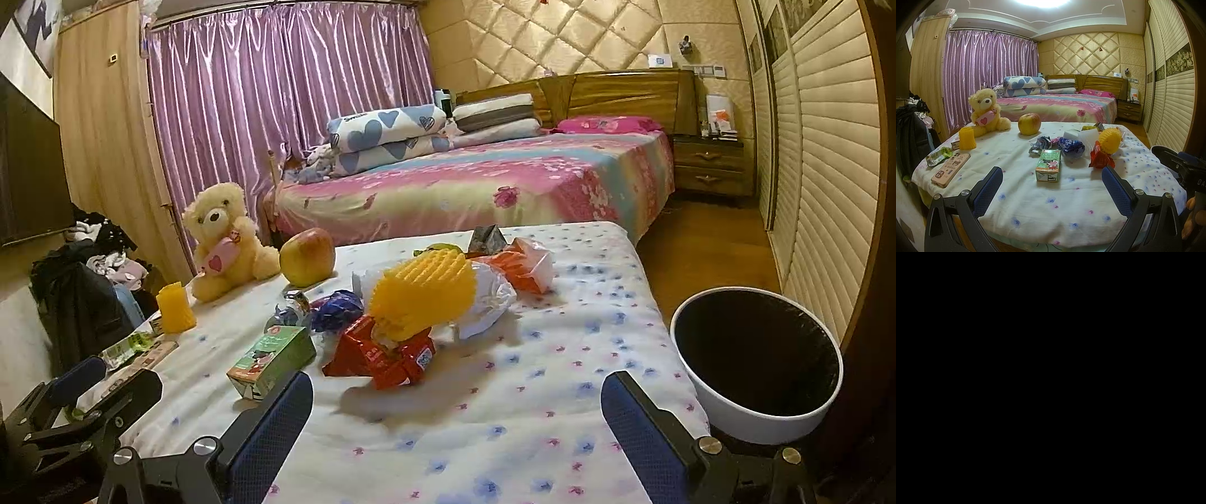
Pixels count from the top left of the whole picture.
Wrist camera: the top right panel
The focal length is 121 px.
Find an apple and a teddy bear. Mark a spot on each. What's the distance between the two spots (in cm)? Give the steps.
Apple: at (1029, 124), depth ≈ 44.7 cm
Teddy bear: at (986, 111), depth ≈ 46.2 cm
Difference in the image plane ≈ 21.2 cm
Depth difference = 46.2 - 44.7 = 1.5 cm
Total distance = √(difference in the image plane² + depth difference²) = √(21.2² + 1.5²) = 21.3 cm
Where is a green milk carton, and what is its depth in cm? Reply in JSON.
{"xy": [1049, 164], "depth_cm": 25.6}
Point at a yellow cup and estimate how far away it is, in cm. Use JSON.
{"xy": [966, 138], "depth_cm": 34.6}
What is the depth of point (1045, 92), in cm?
206.5
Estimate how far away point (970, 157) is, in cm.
31.2
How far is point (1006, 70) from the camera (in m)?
2.48
